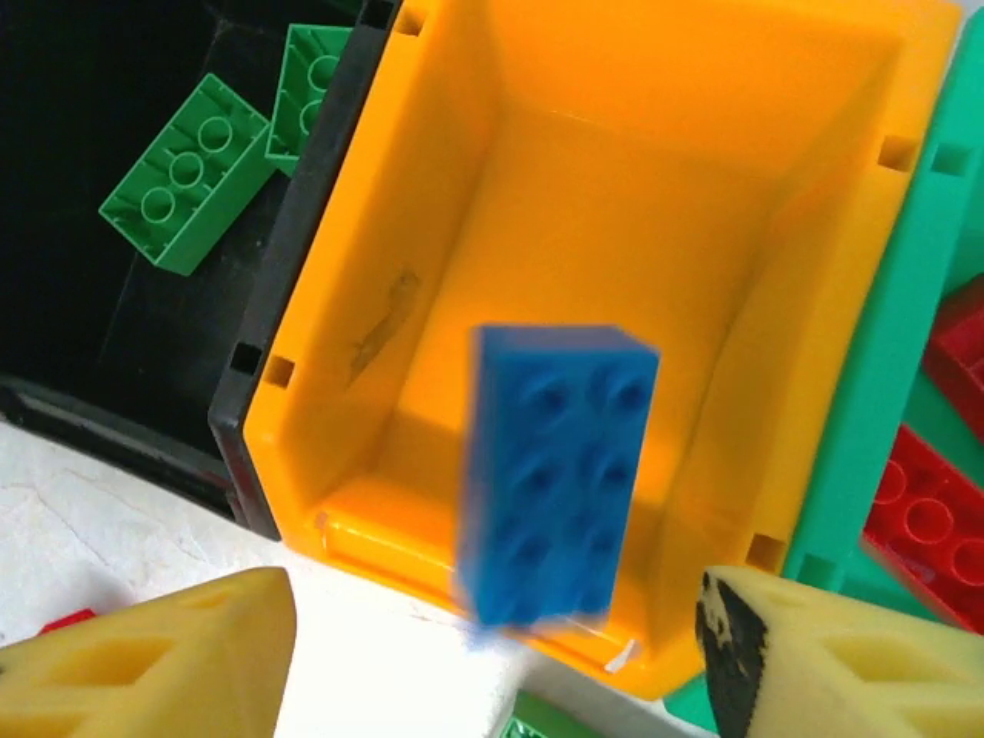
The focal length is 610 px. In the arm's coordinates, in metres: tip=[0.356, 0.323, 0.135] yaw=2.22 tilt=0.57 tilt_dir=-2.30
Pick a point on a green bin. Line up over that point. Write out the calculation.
Green bin: at (892, 340)
Spot straight below the gripper: (535, 508)
Gap right in the image: about 0.078 m
Gap up in the image: about 0.044 m
Image right, in the arm's axes = (cos(yaw), sin(yaw)) = (cos(2.22), sin(2.22)) = (-0.605, 0.797)
Image up, in the arm's axes = (-sin(yaw), cos(yaw)) = (-0.797, -0.605)
Move = gap right * image right + gap up * image up = 0.078 * (-0.605, 0.797) + 0.044 * (-0.797, -0.605) = (-0.082, 0.036) m
New position = tip + move = (0.356, 0.323) + (-0.082, 0.036) = (0.274, 0.359) m
Length of the move = sqrt((-0.082)^2 + 0.036^2) = 0.090 m
Lined up before moving (within 0.02 m)? 0.090 >= 0.02, so no
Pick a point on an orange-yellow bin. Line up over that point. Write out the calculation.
Orange-yellow bin: at (402, 202)
Spot straight below the gripper: (535, 508)
Gap right in the image: about -0.029 m
Gap up in the image: about 0.086 m
Image right, in the arm's axes = (cos(yaw), sin(yaw)) = (cos(2.22), sin(2.22)) = (-0.605, 0.797)
Image up, in the arm's axes = (-sin(yaw), cos(yaw)) = (-0.797, -0.605)
Move = gap right * image right + gap up * image up = -0.029 * (-0.605, 0.797) + 0.086 * (-0.797, -0.605) = (-0.051, -0.075) m
New position = tip + move = (0.356, 0.323) + (-0.051, -0.075) = (0.305, 0.248) m
Length of the move = sqrt((-0.051)^2 + (-0.075)^2) = 0.091 m
Lined up before moving (within 0.02 m)? 0.091 >= 0.02, so no
